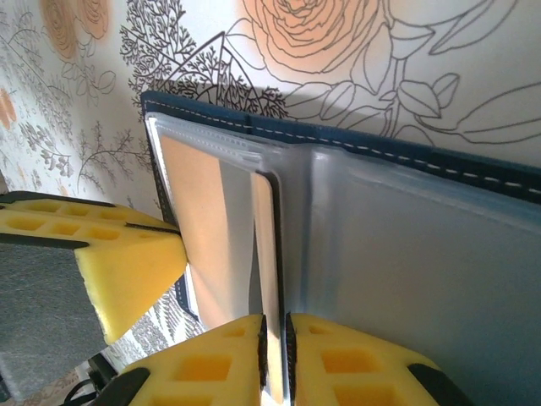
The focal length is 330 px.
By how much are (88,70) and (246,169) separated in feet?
0.388

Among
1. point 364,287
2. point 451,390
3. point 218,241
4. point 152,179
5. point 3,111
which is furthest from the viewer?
point 3,111

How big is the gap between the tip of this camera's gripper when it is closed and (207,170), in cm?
5.0

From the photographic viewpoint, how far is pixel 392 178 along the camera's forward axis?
6.5 centimetres

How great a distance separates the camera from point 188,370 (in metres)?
0.069

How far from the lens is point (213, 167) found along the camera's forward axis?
0.094 m

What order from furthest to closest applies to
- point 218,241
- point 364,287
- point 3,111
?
point 3,111
point 218,241
point 364,287

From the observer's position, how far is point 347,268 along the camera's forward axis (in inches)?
3.09

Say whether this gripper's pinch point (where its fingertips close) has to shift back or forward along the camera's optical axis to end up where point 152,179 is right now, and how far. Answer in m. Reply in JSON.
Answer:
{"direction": "forward", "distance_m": 0.053}

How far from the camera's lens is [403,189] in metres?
0.064

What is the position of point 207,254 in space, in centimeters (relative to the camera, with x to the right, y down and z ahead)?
(-2.3, 1.8, 11.6)

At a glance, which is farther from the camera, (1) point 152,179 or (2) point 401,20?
(1) point 152,179

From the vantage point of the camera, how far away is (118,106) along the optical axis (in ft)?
0.473

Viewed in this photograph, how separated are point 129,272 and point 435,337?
9.2cm

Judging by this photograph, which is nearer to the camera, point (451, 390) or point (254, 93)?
point (451, 390)

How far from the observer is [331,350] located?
0.070 metres

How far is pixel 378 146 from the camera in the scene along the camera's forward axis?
68 mm

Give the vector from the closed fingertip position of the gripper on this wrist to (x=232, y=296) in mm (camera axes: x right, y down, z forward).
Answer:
(-15, -3, 20)

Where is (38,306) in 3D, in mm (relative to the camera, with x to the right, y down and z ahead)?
(-71, 31, 99)

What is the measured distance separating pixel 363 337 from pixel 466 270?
0.027 m

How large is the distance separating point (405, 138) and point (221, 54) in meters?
0.056

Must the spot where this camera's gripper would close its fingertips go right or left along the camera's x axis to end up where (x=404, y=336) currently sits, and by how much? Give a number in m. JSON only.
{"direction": "right", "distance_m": 0.028}

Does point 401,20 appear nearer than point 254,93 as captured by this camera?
Yes

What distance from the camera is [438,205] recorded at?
0.061 m

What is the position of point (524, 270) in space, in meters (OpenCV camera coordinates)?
(0.042, 0.011, 0.055)
